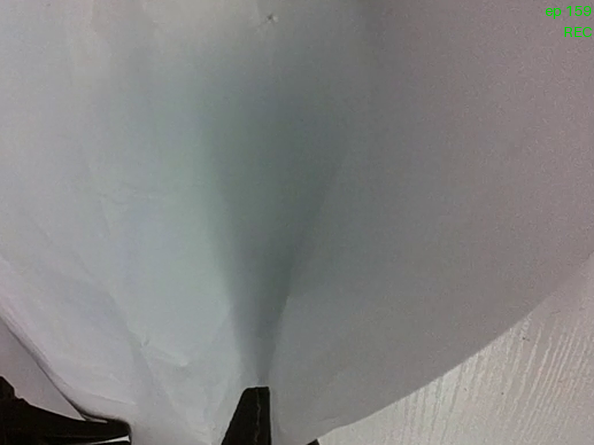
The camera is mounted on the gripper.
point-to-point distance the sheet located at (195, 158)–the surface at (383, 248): 3 inches
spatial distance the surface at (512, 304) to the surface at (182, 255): 6 inches
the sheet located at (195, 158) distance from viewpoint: 6 inches
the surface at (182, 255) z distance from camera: 7 inches
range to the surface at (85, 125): 7 inches
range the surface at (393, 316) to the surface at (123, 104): 6 inches
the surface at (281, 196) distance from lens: 6 inches
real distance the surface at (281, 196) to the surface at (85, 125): 4 inches
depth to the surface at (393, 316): 6 inches
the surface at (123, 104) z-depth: 6 inches
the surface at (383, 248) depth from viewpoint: 6 inches
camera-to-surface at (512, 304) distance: 5 inches
